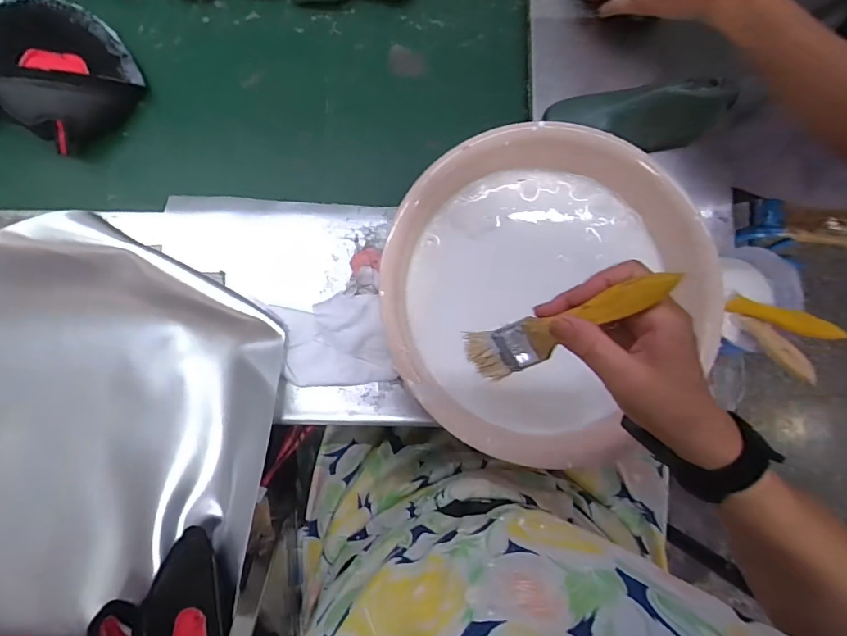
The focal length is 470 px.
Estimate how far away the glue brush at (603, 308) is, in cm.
31.7
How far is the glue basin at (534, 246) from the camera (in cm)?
46.9
